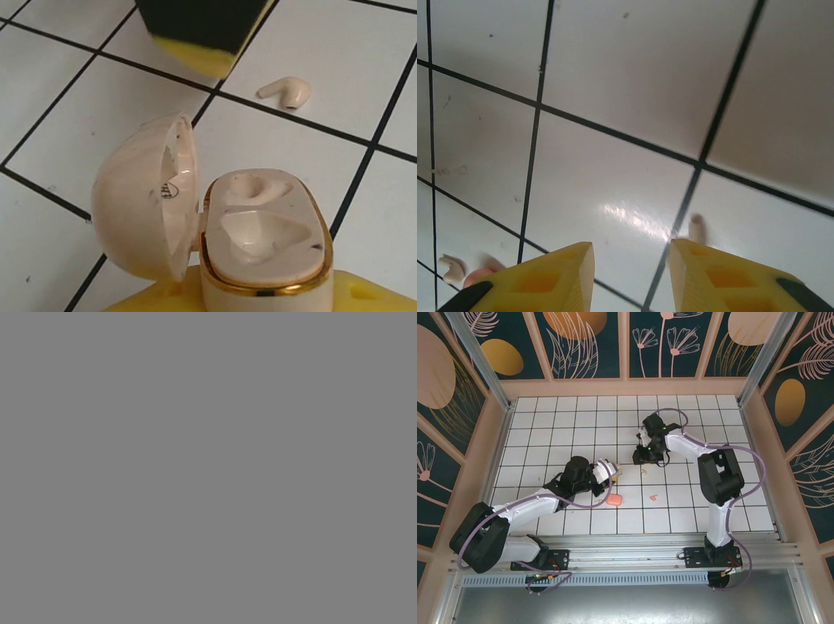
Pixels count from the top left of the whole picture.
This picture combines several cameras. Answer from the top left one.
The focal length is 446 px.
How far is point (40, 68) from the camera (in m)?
0.31
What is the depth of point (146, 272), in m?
0.07
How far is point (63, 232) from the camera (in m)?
0.24
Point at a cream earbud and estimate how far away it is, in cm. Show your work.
Pixel: (285, 91)
Endpoints: (269, 83), (308, 101)
Size in pixels = sqrt((308 - 269)^2 + (101 - 83)^2) = 43 px
Real size: about 2.7 cm
Distance = focal length * real size / size in pixels = 446 * 2.7 / 43 = 28.0 cm
